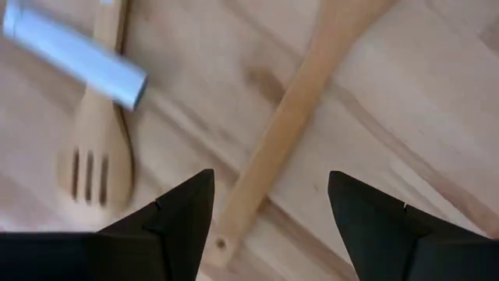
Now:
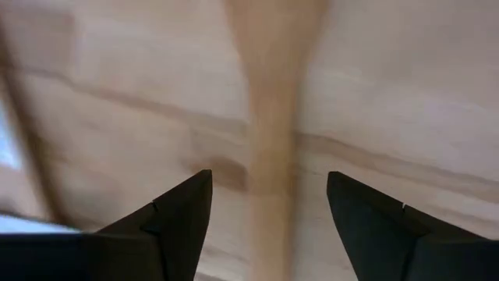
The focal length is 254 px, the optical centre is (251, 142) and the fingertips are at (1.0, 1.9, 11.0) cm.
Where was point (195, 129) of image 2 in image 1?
[262, 40]
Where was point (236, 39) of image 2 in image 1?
out of view
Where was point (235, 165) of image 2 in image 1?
[278, 82]
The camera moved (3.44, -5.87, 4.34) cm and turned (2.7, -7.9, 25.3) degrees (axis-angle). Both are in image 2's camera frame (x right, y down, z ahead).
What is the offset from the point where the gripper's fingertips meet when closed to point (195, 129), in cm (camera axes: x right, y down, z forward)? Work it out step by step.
Same point in image 1: (262, 40)
Lens distortion: small
Without the rotation = (262, 40) rotated by (-2.7, 7.9, -25.3) degrees = (254, 50)
Disparity in y = 50 - 129 = -79 px
Pixels from centre = 50 - 142 = -92 px
Depth = (focal length · move down - pixels from centre · move ahead) / disparity = (254 · (-5.87) - (-92) · 4.34) / (-79) = (-1490.98 - (-399.28)) / (-79) = -1091.7 / (-79) = 13.8 cm
Right of the camera = (x - centre x) · depth / focal length = (195 - 251) · 13.8 / 254 = -3.0 cm
Down from the camera = (y - centre y) · depth / focal length = (129 - 142) · 13.8 / 254 = -0.7 cm
From the fingertips = (right, down, depth) - fingertips = (-3.0, -0.7, 13.8) - (1.0, 1.9, 11.0) = (-4.0, -2.6, 2.8) cm
If I closed now, would that point be between the fingertips? no
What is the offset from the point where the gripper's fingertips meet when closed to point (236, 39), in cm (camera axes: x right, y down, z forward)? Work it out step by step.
Same point in image 1: out of view, so can't triangulate
Depth by eye ≈ 13.0 cm
Right of the camera = (x - centre x) · depth / focal length = (236 - 251) · 13.0 / 254 = -0.8 cm
Down from the camera = (y - centre y) · depth / focal length = (39 - 142) · 13.0 / 254 = -5.3 cm
From the fingertips = (right, down, depth) - fingertips = (-0.8, -5.3, 13.0) - (1.0, 1.9, 11.0) = (-1.8, -7.2, 2.0) cm
If I closed now, would that point be between the fingertips? no
